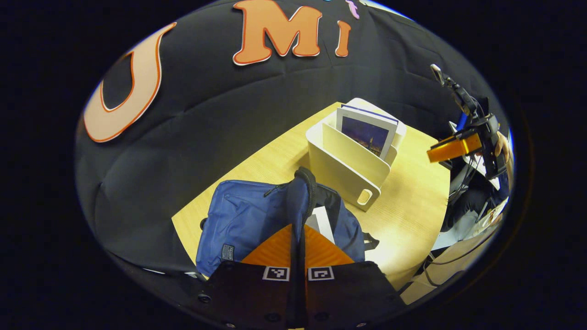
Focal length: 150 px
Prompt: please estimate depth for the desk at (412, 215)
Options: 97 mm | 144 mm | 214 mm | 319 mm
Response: 319 mm

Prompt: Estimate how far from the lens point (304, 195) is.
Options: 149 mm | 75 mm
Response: 149 mm

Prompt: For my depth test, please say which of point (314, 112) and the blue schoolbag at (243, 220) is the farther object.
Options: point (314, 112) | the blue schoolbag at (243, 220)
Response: point (314, 112)

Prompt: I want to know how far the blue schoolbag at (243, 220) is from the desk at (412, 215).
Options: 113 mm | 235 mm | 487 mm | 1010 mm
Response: 487 mm

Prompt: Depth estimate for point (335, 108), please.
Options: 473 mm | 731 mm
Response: 731 mm

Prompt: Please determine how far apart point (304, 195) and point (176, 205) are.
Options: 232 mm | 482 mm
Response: 482 mm

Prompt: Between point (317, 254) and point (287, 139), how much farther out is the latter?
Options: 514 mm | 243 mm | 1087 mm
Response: 514 mm

